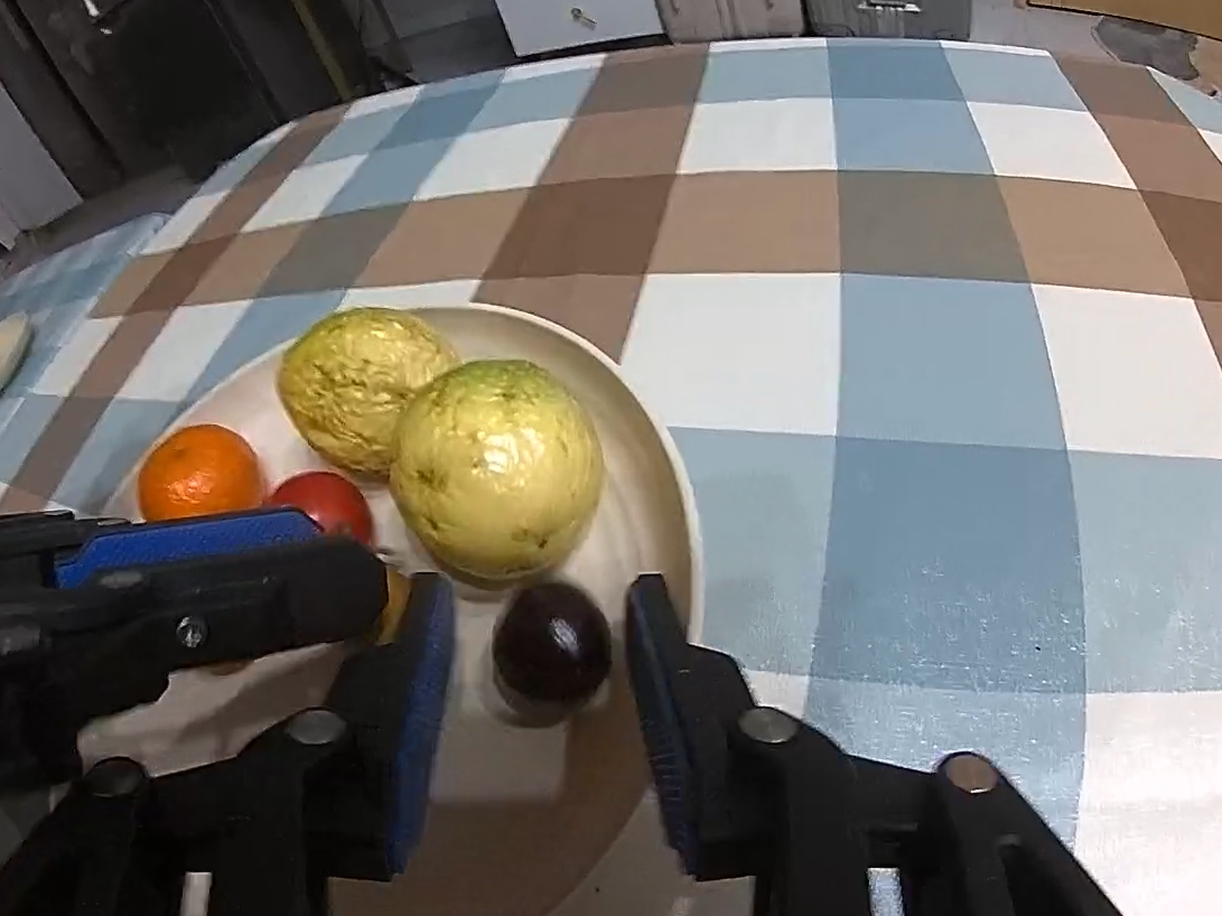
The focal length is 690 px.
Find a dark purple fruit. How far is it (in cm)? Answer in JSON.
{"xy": [551, 639], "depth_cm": 12.4}
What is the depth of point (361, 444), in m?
0.18
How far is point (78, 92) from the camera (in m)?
1.80
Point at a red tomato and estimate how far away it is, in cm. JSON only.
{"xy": [327, 498], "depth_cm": 17.1}
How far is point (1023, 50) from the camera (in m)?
0.26
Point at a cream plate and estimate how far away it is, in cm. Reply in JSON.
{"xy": [526, 806], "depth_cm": 13.1}
